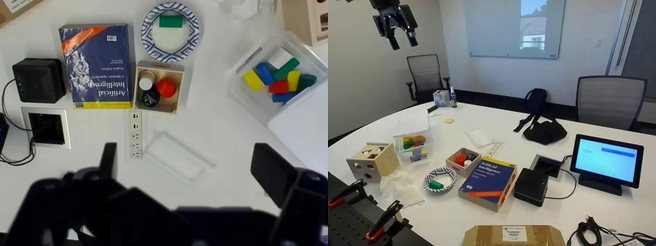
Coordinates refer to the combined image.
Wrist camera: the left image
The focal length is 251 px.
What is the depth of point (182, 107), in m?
0.782
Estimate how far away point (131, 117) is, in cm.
81.9
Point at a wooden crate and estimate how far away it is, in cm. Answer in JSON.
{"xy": [177, 93], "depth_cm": 74.5}
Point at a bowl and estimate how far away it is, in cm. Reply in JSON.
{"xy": [149, 32], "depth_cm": 67.1}
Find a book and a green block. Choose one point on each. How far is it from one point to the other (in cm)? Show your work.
Book: at (97, 68), depth ≈ 70.7 cm
Green block: at (171, 22), depth ≈ 64.0 cm
Difference across the image ≈ 22.4 cm
Depth difference = 70.7 - 64.0 = 6.7 cm
Straight-line distance = √(difference across the image² + depth difference²) = √(22.4² + 6.7²) = 23.4 cm
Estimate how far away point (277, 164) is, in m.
0.132
